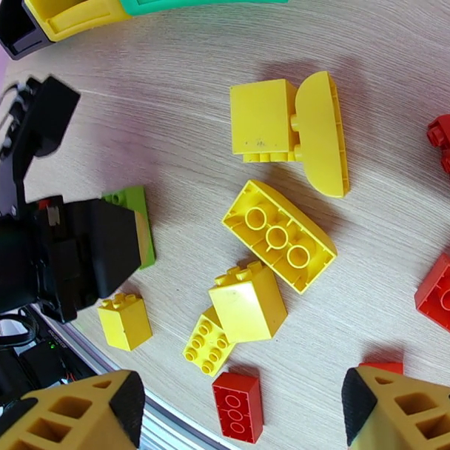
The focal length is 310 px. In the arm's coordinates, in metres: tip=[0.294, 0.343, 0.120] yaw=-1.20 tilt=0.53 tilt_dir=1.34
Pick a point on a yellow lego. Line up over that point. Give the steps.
Yellow lego: pixel (269, 223)
Spot straight below the gripper: (320, 281)
Offset right in the picture ≈ -0.027 m
Offset up in the picture ≈ 0.037 m
Picture right, in the arm's axes = (cos(yaw), sin(yaw)) = (cos(-1.20), sin(-1.20)) = (0.362, -0.932)
Picture up, in the arm's axes = (-sin(yaw), cos(yaw)) = (0.932, 0.362)
Move = offset right × picture right + offset up × picture up = -0.027 × (0.362, -0.932) + 0.037 × (0.932, 0.362) = (0.025, 0.039) m
Goal = tip + move = (0.294, 0.343) + (0.025, 0.039) = (0.319, 0.382) m
Distance to move = √(0.025² + 0.039²) = 0.046 m
Lined up to begin with (within 0.02 m)? 0.046 ≥ 0.02, so no
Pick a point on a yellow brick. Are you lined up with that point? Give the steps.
Yellow brick: pixel (246, 297)
Spot straight below the gripper: (320, 281)
Offset right in the picture ≈ -0.037 m
Offset up in the picture ≈ -0.005 m
Picture right, in the arm's axes = (cos(yaw), sin(yaw)) = (cos(-1.20), sin(-1.20)) = (0.362, -0.932)
Picture up, in the arm's axes = (-sin(yaw), cos(yaw)) = (0.932, 0.362)
Move = offset right × picture right + offset up × picture up = -0.037 × (0.362, -0.932) + (-0.005) × (0.932, 0.362) = (-0.018, 0.033) m
Goal = tip + move = (0.294, 0.343) + (-0.018, 0.033) = (0.276, 0.376) m
Distance to move = √((-0.018)² + 0.033²) = 0.038 m
Lined up (within 0.02 m)? 0.038 ≥ 0.02, so no
